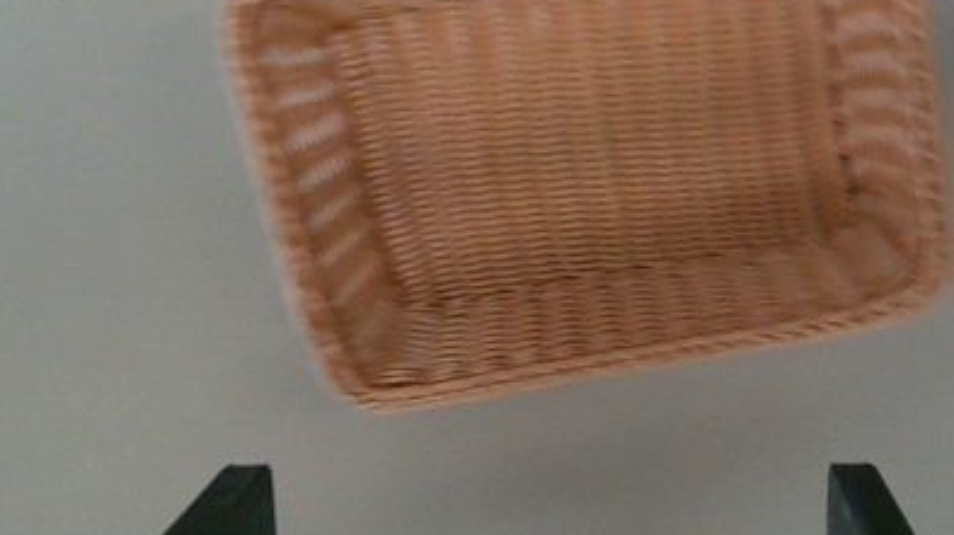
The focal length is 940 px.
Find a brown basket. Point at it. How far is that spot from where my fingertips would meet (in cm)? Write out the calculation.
Where the fingertips would meet: pixel (554, 486), depth ≈ 16.4 cm
Brown basket: pixel (623, 131), depth ≈ 54.0 cm
Ahead = object depth - fingertip depth = 54.0 - 16.4 = 37.6 cm
Right of the fingertips ≈ 1.6 cm
Down from the fingertips ≈ -6.2 cm
Total distance = √(ahead² + right² + down²) = √(37.6² + 1.6² + (-6.2)²) = 38.1 cm
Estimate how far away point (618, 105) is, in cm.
53.7
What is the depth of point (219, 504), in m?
0.134
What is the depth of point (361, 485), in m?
0.588
